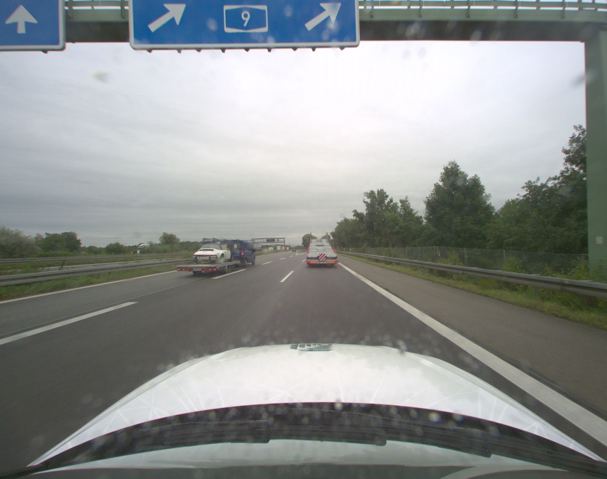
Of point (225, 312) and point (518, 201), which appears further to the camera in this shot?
point (518, 201)

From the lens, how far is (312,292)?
28.1ft

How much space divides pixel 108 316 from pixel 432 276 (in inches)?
474

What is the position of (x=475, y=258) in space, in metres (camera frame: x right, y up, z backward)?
(18.25, -1.98, -26.75)

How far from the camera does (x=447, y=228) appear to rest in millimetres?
29018

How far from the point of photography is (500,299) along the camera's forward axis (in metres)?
7.14

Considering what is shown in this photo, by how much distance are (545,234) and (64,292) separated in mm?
21983

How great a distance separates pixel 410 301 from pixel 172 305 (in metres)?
6.46

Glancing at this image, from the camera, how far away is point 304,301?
7.22 metres

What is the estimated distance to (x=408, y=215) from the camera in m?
39.7

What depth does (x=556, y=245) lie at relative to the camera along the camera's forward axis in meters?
12.9

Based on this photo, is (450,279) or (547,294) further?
(450,279)

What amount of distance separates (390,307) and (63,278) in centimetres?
1266

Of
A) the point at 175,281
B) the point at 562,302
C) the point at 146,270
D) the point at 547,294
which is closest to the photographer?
the point at 562,302

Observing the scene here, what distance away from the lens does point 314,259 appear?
64.7 feet

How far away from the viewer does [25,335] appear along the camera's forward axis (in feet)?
15.2

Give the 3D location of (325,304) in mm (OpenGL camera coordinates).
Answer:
(605, -1724, -6843)

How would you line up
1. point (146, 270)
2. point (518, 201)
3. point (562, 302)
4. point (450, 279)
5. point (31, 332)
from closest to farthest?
point (31, 332)
point (562, 302)
point (450, 279)
point (146, 270)
point (518, 201)

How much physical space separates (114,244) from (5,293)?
154 ft

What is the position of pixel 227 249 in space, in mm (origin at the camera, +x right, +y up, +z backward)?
(-5674, -737, -19499)

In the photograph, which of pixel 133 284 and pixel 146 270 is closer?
pixel 133 284

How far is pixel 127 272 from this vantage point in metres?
14.4

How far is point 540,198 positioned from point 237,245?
20.2 m
